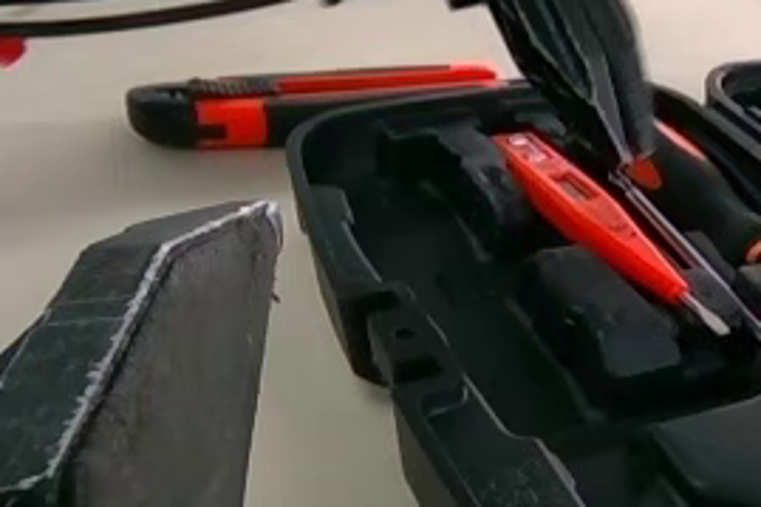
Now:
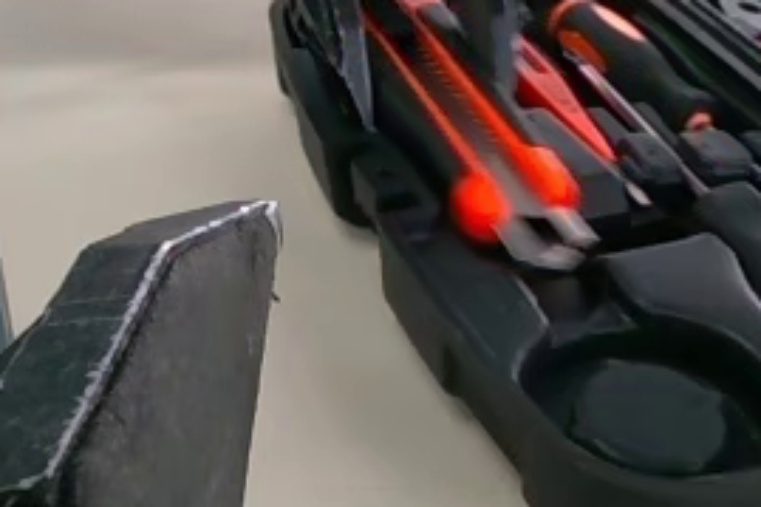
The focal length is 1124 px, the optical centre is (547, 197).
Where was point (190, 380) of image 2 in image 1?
on the gripper
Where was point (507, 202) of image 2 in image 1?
moved
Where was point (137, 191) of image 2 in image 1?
hidden
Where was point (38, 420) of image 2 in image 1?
on the gripper
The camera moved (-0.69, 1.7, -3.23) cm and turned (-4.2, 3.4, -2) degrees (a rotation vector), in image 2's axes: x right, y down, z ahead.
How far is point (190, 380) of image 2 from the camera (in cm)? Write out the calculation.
Match in image 1: it moves with the camera, so can't triangulate
Depth by eye ≈ 7.8 cm
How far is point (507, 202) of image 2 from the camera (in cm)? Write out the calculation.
Match in image 1: it moved, so can't triangulate
Depth by eye ≈ 27.5 cm
